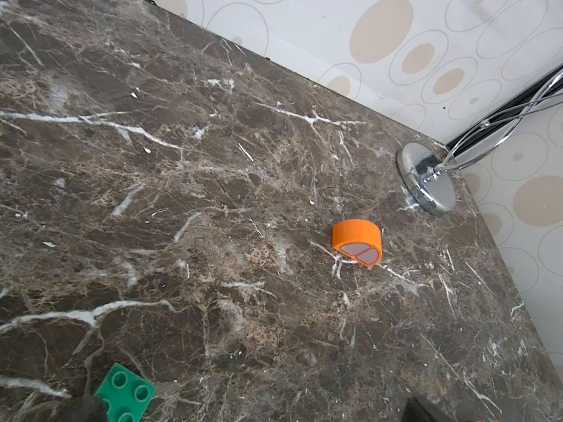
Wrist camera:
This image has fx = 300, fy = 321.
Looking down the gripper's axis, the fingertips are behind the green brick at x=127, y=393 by 64 mm.
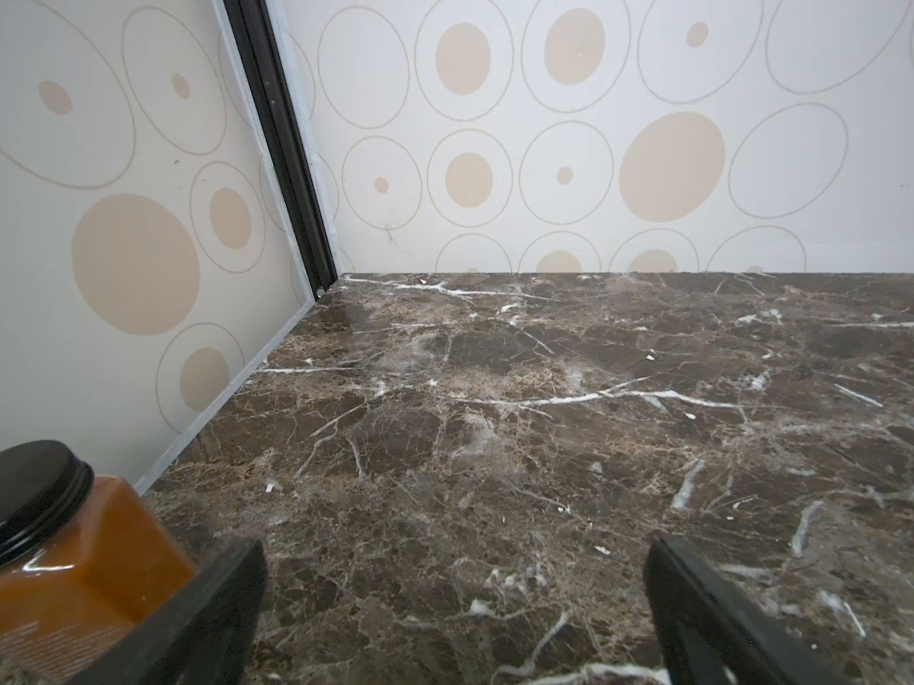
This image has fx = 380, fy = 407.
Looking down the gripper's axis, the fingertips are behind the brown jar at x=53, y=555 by 23 mm.
